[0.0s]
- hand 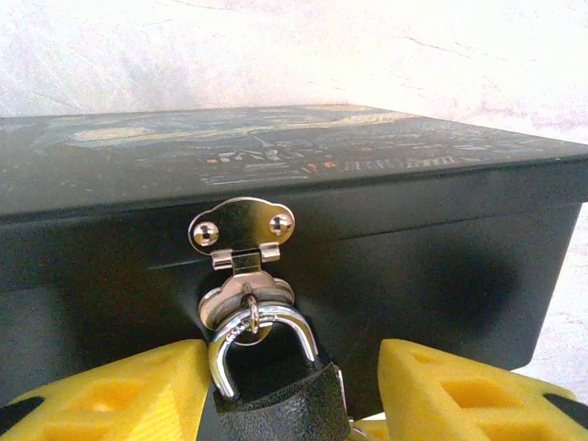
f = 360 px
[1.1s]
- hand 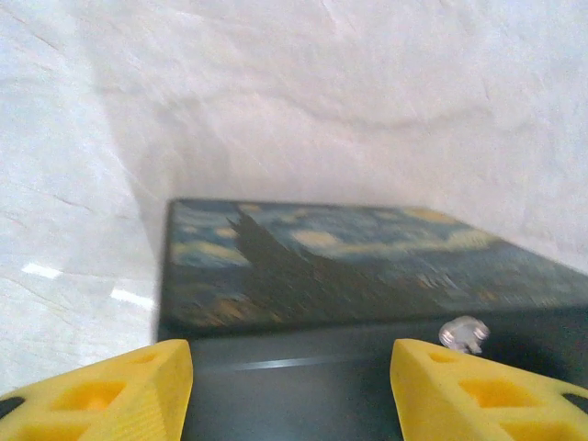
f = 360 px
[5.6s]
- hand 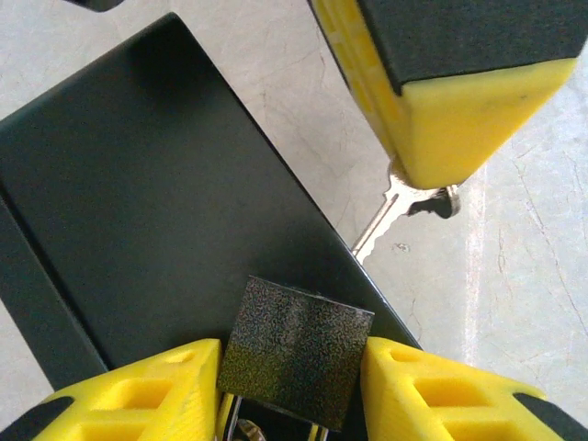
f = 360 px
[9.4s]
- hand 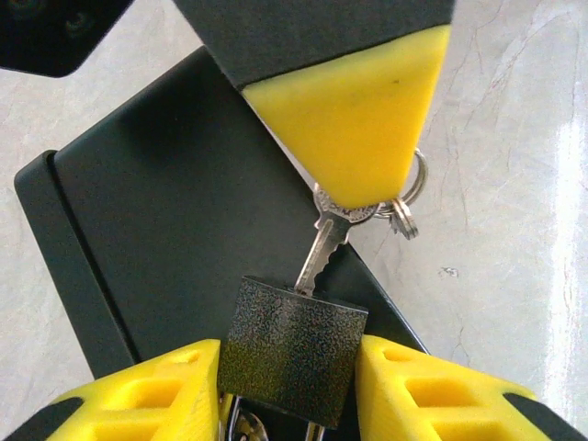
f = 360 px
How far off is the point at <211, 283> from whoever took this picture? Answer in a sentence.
That's 4.2 inches.

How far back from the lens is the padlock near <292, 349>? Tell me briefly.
Approximately 3.3 inches.

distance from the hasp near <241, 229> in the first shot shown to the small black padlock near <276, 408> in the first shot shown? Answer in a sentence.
It's about 1.7 inches.

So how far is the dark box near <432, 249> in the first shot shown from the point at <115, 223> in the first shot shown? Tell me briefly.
Around 3.2 inches, point to point.

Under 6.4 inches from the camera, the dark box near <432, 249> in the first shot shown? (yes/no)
yes

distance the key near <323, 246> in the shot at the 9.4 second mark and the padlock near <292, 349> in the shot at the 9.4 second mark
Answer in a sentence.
My estimate is 1.1 inches.

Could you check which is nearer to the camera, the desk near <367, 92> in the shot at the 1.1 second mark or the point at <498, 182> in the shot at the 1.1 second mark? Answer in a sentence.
That's the desk near <367, 92> in the shot at the 1.1 second mark.

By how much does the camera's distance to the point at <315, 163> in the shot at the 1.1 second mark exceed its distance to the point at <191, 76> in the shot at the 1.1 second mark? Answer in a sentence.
The point at <315, 163> in the shot at the 1.1 second mark is 1.7 inches farther back.

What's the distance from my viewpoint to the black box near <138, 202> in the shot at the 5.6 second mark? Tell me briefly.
Around 3.9 inches.

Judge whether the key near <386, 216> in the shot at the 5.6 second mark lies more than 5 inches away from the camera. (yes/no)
no

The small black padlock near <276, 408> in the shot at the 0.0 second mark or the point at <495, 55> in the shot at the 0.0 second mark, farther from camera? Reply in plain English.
The point at <495, 55> in the shot at the 0.0 second mark, I'd say.

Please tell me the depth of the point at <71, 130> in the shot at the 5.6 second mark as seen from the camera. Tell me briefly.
About 4.0 inches from the camera.

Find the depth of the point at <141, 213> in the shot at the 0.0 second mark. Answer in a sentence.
I'd say 2.8 inches.

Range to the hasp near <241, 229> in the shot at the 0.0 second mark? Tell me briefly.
Looks like 3.1 inches.

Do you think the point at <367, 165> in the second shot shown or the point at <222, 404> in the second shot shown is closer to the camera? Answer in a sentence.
The point at <222, 404> in the second shot shown is closer.

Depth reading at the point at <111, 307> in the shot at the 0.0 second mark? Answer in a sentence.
The depth is 3.2 inches.

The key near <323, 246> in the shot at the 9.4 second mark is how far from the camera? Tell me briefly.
Roughly 3.8 inches from the viewpoint.

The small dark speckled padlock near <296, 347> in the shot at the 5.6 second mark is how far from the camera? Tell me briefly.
3.3 inches.

